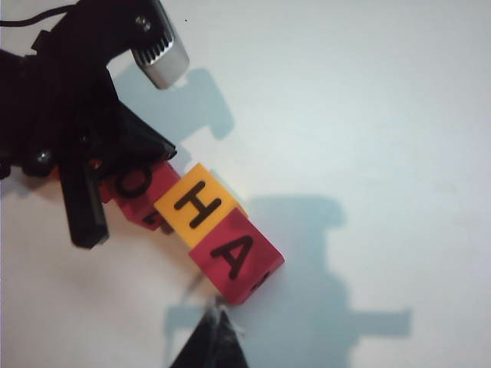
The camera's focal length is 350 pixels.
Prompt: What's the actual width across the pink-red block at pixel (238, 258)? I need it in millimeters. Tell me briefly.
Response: Best guess: 49mm.

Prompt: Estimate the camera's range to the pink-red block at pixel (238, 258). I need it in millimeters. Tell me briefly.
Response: The pink-red block at pixel (238, 258) sits about 256mm away.

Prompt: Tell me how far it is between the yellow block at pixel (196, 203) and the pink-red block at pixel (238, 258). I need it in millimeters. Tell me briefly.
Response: Looks like 55mm.

